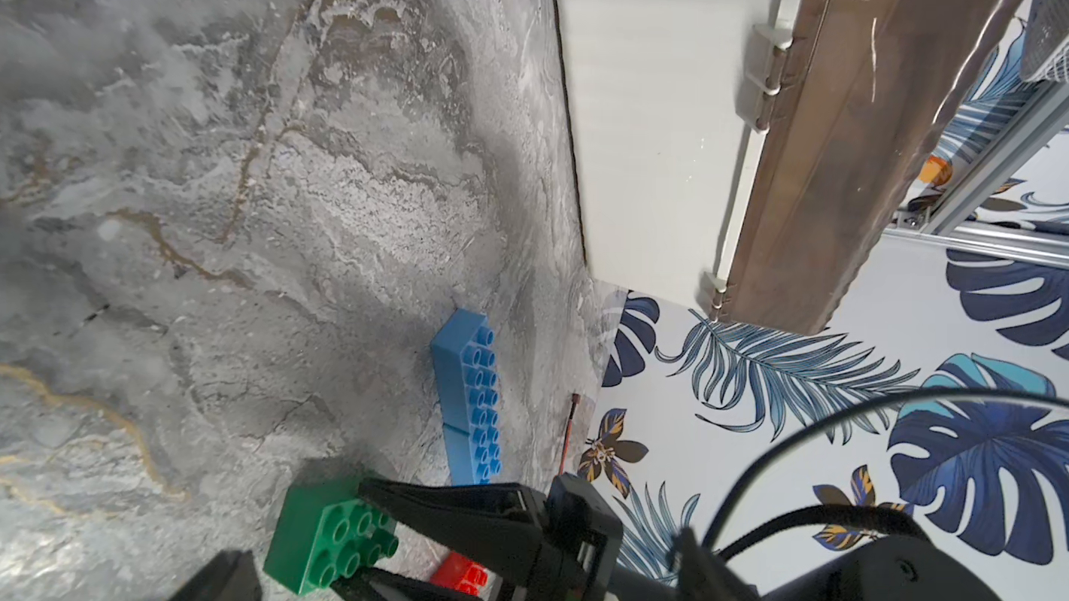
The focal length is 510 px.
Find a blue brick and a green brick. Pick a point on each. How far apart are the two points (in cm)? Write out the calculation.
Blue brick: pixel (460, 347), depth ~ 27.4 cm
Green brick: pixel (335, 535), depth ~ 20.3 cm
Difference in the image plane ~ 8.1 cm
Depth difference = 27.4 - 20.3 = 7.1 cm
Distance = sqrt(difference in the image plane**2 + depth difference**2) = sqrt(8.1**2 + 7.1**2) = 10.8 cm
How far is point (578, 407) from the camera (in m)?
0.68
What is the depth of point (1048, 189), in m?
0.67
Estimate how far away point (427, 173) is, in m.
0.23
